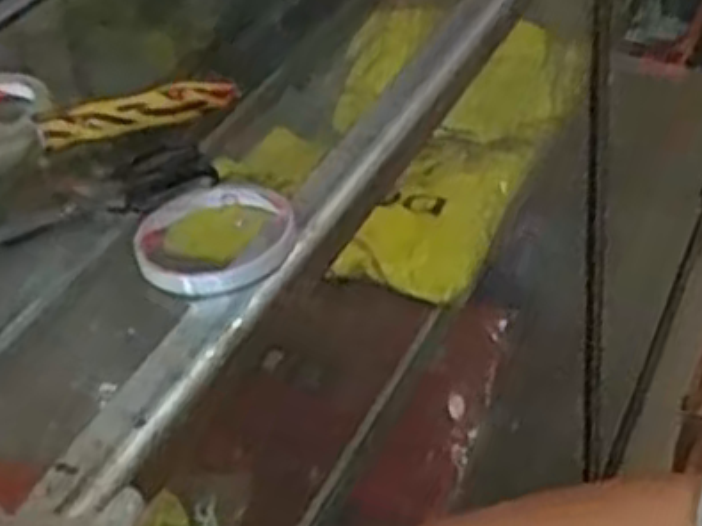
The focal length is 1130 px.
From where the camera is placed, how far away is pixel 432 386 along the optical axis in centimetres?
105.8

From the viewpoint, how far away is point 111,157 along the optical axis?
70.0cm

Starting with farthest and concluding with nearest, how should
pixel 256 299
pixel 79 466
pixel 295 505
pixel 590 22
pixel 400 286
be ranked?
pixel 590 22 → pixel 295 505 → pixel 400 286 → pixel 256 299 → pixel 79 466

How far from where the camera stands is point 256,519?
3.195ft

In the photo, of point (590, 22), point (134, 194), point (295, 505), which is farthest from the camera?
point (590, 22)

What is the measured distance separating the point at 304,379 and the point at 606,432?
121.7cm

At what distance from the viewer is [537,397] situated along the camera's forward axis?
4.260 feet

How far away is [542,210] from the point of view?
1092mm

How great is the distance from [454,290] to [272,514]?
0.865 ft

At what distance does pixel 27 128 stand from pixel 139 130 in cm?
6.6

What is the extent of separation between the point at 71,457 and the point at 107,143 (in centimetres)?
25.3

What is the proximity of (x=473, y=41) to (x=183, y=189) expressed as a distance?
222 millimetres

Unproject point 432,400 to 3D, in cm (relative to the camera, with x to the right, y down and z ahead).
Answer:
(7.7, 13.0, 106.9)

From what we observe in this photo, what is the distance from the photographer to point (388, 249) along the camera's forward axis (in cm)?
87.9

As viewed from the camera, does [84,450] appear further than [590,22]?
No

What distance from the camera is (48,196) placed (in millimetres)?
658

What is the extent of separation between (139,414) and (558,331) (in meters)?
0.81

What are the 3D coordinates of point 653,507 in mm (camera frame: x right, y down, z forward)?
(105, 85, 390)

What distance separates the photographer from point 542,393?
51.14 inches

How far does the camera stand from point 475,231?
0.89 metres

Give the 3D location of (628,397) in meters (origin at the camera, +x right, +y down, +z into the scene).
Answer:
(0.521, 0.253, 2.104)

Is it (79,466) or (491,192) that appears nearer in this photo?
(79,466)

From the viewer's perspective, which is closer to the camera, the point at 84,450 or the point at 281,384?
the point at 84,450
